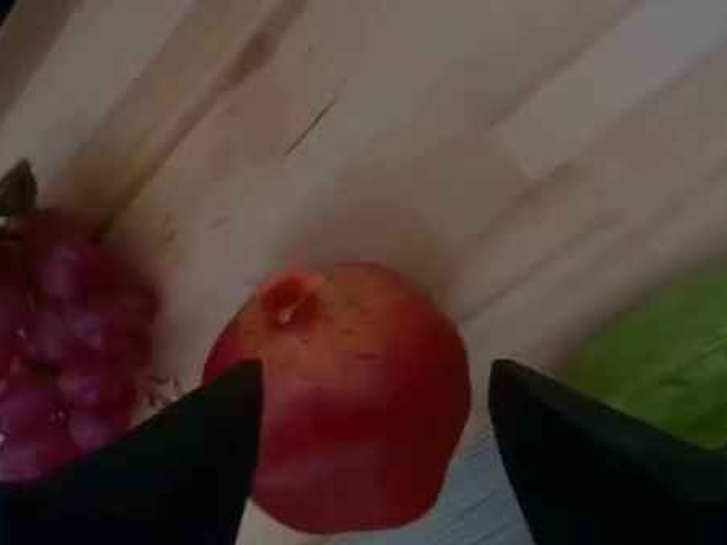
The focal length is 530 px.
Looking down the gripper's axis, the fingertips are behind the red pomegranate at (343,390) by 0.7 centimetres.
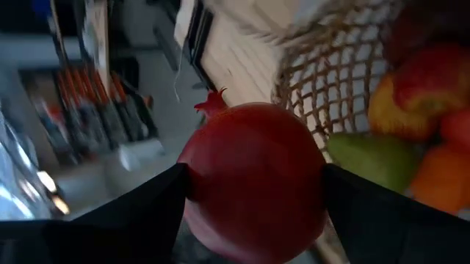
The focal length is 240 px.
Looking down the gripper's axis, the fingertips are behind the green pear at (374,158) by 12.7 centimetres.
